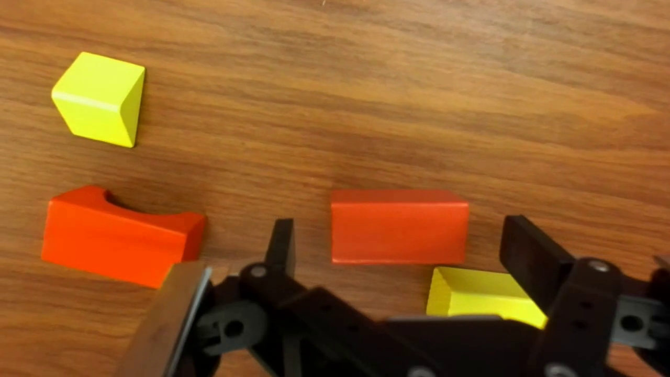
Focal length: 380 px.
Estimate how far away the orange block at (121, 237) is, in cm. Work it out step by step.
Physical size: about 3.1 cm
Edges: (112, 277), (128, 210)
Size in pixels = sqrt((128 - 112)^2 + (277 - 210)^2) = 69 px
Distance = focal length * physical size / size in pixels = 380 * 3.1 / 69 = 17.1 cm
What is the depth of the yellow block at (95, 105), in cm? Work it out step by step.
Physical size: about 3.9 cm
Edges: (88, 138), (106, 58)
Size in pixels = sqrt((106 - 88)^2 + (138 - 58)^2) = 82 px
Distance = focal length * physical size / size in pixels = 380 * 3.9 / 82 = 18.1 cm
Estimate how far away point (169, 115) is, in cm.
18.8
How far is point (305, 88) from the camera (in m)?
0.186
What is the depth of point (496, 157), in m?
0.194
